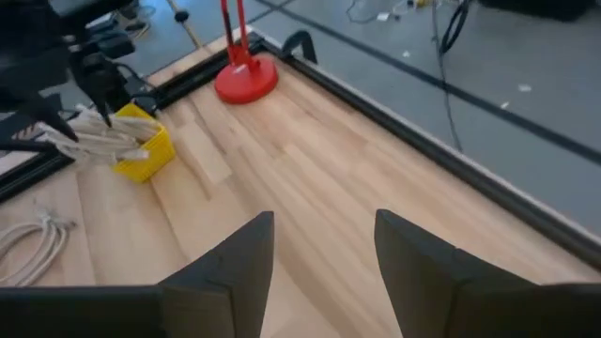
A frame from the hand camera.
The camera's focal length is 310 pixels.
Operator: Could you check which is nearer to the camera, the spot at x=357, y=200 or the spot at x=498, y=124?
Robot: The spot at x=357, y=200
Operator: Please tell me whether the spot at x=516, y=22 or the spot at x=443, y=108 is farther from the camera.
Robot: The spot at x=516, y=22
Operator: Looking at this photo, what's the depth of the spot at x=324, y=131? Round it.
Robot: About 56cm
